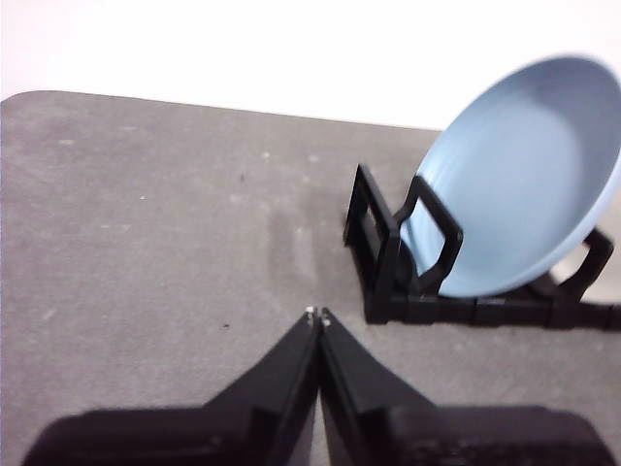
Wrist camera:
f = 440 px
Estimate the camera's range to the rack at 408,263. 360 mm.
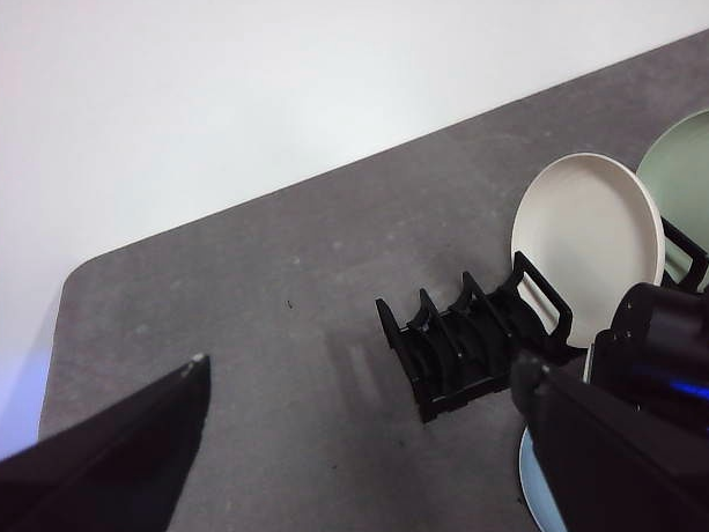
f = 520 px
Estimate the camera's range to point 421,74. 866 mm.
